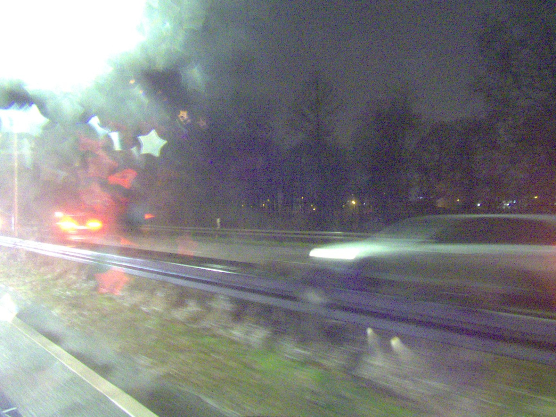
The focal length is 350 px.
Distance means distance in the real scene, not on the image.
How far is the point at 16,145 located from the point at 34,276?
5.45 m

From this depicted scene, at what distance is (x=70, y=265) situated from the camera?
26.1 ft

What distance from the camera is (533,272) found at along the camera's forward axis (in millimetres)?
4842

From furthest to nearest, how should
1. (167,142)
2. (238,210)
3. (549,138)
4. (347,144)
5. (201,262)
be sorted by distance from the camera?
(167,142), (347,144), (238,210), (549,138), (201,262)

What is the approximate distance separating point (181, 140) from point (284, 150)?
15.2m

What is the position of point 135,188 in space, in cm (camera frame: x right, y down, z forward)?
(-2352, -322, 5591)

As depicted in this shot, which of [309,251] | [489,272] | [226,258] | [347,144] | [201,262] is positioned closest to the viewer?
[489,272]

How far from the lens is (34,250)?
338 inches

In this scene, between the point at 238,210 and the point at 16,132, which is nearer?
the point at 16,132

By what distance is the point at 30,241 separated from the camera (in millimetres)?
8959

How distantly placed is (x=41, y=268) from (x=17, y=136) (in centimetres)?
531

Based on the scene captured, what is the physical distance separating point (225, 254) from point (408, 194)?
22.8m

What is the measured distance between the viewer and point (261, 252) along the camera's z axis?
14.4 m

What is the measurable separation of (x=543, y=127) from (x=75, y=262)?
28238 mm

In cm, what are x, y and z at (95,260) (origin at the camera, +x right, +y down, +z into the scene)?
(-348, 96, 640)

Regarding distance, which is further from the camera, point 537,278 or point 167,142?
point 167,142

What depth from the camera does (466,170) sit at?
28.1 metres

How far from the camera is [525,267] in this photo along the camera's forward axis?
4914 mm

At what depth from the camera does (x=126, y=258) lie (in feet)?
21.7

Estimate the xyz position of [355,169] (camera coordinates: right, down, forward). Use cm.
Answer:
(941, -465, 4285)

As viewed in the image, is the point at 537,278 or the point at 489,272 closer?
the point at 537,278

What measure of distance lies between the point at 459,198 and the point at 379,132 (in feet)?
27.7

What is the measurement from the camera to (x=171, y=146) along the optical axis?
5573cm
